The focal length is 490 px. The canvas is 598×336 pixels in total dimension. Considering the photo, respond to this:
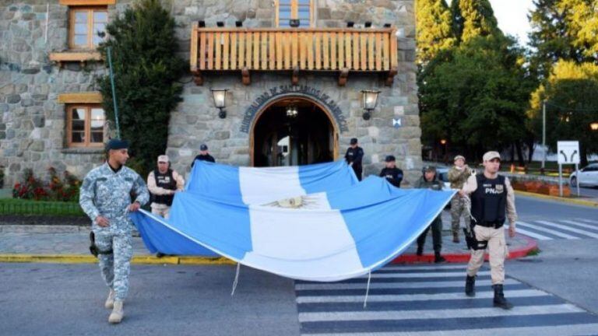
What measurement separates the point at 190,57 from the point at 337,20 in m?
4.44

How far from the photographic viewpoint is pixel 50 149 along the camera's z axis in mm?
15570

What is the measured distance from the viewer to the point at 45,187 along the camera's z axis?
604 inches

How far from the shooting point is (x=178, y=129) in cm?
1452

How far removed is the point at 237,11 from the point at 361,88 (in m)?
4.33

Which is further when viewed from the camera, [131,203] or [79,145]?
[79,145]

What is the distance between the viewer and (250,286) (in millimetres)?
7379

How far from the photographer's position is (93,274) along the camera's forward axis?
826 centimetres

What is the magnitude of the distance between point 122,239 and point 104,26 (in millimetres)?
11792

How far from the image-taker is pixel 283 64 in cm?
1379

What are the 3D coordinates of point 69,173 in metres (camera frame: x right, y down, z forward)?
(-7.17, 0.18, 15.45)

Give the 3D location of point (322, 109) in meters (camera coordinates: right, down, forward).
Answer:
(0.71, -1.75, 14.68)

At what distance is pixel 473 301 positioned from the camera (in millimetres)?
6621

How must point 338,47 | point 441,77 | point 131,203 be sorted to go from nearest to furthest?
point 131,203 → point 338,47 → point 441,77

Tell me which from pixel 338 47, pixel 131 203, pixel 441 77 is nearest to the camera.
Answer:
pixel 131 203

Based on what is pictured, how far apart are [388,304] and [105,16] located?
44.2ft

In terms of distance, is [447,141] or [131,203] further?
[447,141]

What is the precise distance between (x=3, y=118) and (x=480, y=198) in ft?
49.2

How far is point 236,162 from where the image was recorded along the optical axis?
14.4 m

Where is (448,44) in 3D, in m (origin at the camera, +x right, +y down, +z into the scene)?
(17.90, -14.74, 59.03)

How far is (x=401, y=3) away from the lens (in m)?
14.7

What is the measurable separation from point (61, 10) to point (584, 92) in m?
36.1
